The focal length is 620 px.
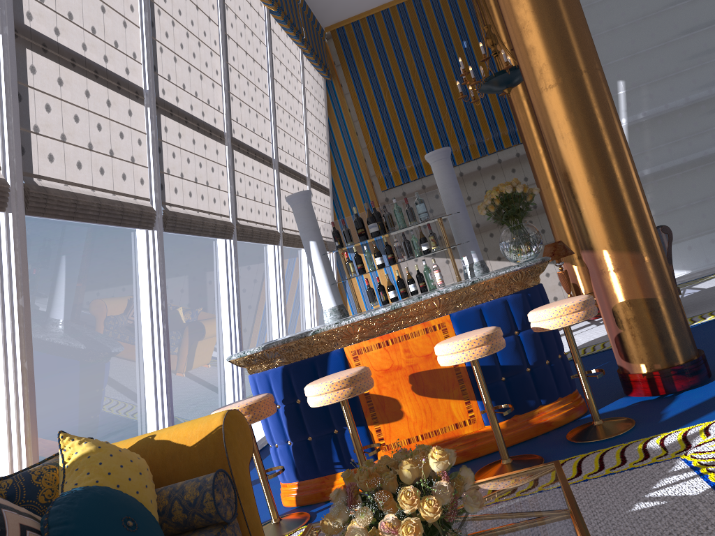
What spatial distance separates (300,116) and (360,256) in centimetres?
461

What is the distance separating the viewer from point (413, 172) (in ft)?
34.2

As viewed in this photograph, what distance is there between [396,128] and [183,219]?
5936 mm

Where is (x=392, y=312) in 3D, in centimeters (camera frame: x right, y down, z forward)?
(13, 23, 384)

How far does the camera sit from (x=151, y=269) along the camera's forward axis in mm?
4774

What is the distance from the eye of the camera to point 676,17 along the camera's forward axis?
9.62 metres

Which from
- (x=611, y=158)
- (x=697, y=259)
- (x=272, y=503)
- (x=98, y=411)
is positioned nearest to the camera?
(x=272, y=503)

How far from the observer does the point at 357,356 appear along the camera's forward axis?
3904 millimetres

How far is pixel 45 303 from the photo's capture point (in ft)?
73.5

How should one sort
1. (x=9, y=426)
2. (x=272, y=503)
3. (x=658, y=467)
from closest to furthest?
1. (x=658, y=467)
2. (x=9, y=426)
3. (x=272, y=503)

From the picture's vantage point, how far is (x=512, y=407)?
3.43 meters

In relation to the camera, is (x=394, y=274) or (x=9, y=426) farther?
(x=394, y=274)

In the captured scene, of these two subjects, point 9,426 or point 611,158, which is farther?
point 611,158

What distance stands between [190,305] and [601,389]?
23.6 meters

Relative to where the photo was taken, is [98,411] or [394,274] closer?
[394,274]

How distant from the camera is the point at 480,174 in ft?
33.8

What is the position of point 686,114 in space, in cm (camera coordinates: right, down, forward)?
(489, -249, 961)

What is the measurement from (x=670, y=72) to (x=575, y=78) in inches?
270

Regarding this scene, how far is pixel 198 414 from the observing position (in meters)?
25.8

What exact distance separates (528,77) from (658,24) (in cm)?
697

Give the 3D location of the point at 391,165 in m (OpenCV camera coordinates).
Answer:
(0.34, -1.83, 10.41)

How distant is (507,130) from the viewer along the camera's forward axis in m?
10.1

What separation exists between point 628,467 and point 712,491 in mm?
522
